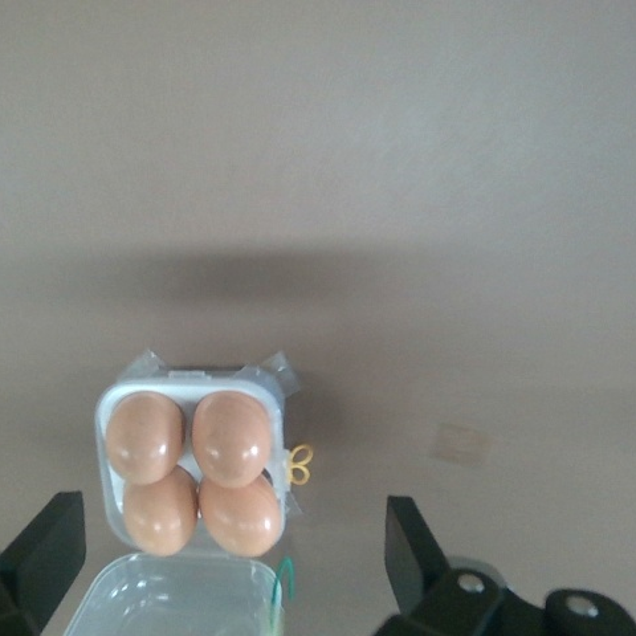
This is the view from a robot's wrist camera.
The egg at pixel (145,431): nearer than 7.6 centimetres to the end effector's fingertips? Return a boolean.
false
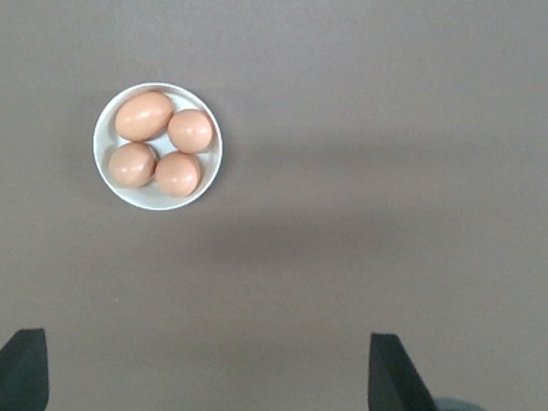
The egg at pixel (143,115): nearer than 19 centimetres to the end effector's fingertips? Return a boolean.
false
